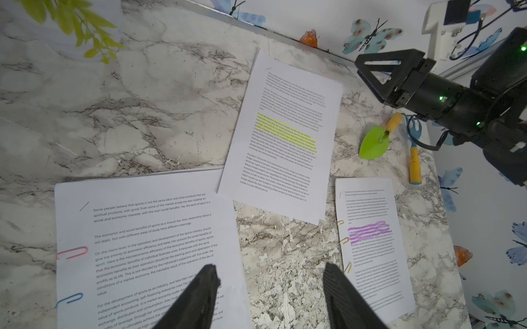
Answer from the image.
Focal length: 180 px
Which side of the image, right or left, is nearer to the blue paperclip @ (70, 298)? left
Using clock directions with 12 straight ahead, is the blue paperclip @ (70, 298) nearer 9 o'clock or 3 o'clock for someone in front of the camera facing it? 3 o'clock
If you covered the half of the photo that does show the pink paperclip @ (71, 252), which half would stay visible, right or left? right
Is the pink paperclip @ (71, 252) more or less of a hazard to an arm working on the left side of the view than to one on the right? more
